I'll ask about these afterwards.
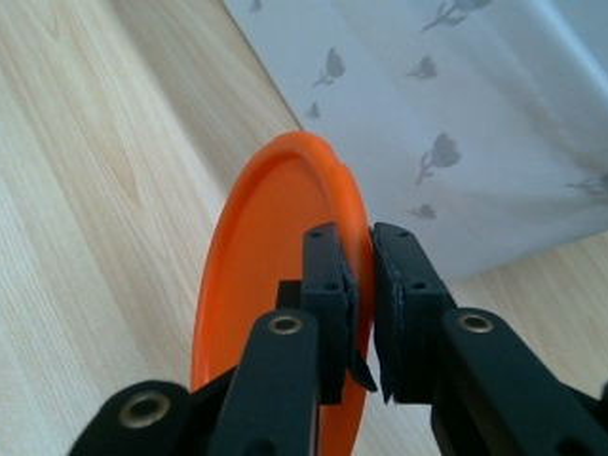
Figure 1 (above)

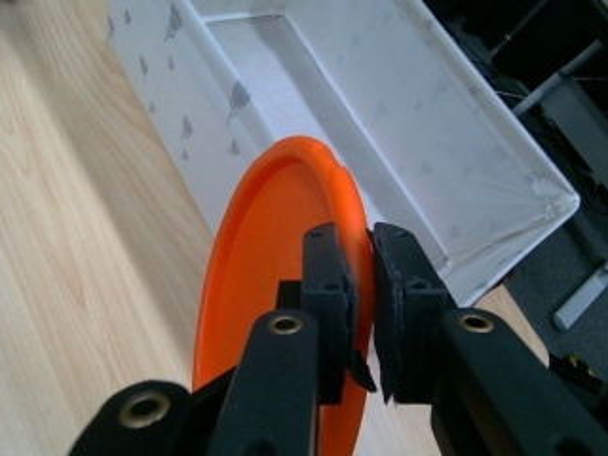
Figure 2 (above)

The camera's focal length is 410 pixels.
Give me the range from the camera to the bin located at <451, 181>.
509 mm

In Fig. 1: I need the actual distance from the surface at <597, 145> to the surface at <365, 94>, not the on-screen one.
131 mm

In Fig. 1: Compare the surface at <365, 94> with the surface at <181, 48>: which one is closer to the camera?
the surface at <365, 94>

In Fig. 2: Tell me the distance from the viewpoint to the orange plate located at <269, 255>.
210 mm

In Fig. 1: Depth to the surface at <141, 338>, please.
256 mm

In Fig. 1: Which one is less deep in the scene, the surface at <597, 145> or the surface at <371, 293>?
the surface at <371, 293>

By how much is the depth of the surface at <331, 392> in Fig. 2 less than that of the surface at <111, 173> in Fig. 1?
205 mm

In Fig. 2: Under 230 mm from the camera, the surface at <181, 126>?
no

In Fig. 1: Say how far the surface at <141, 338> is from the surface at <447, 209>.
199 mm

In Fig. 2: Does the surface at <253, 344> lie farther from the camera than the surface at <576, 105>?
no

